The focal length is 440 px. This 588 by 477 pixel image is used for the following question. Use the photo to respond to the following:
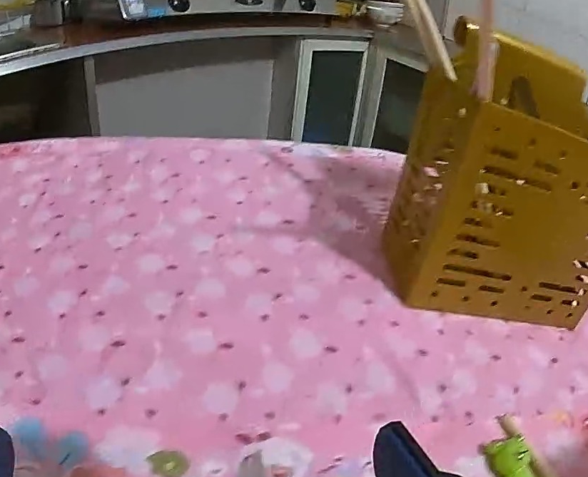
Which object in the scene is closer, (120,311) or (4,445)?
(4,445)

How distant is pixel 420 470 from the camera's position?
87 millimetres

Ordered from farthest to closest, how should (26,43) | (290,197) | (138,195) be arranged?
(26,43) > (290,197) > (138,195)

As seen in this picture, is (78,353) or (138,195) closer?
(78,353)

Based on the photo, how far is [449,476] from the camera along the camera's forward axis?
0.084 metres

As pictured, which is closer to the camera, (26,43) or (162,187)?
(162,187)

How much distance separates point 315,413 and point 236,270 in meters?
0.100

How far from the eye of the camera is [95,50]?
77.0 centimetres

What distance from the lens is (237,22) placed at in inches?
40.17

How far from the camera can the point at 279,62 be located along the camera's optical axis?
1199 millimetres

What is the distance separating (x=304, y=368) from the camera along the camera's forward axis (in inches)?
8.09

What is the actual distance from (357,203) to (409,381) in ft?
0.531

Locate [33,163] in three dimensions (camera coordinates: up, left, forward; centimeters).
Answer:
(7.2, 21.7, 32.7)

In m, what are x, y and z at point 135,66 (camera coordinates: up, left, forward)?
(0.404, 0.335, 0.909)

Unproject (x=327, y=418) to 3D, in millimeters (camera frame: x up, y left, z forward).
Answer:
(-79, -18, 185)

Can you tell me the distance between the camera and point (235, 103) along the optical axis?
3.867 ft

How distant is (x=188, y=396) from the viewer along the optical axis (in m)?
0.180

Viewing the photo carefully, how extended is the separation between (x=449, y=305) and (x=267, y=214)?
5.35 inches

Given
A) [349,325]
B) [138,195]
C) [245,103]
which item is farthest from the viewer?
[245,103]

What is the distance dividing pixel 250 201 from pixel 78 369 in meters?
0.178

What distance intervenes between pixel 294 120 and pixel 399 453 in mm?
1254

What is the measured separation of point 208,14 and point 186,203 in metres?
0.917

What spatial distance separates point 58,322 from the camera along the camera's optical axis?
197 mm
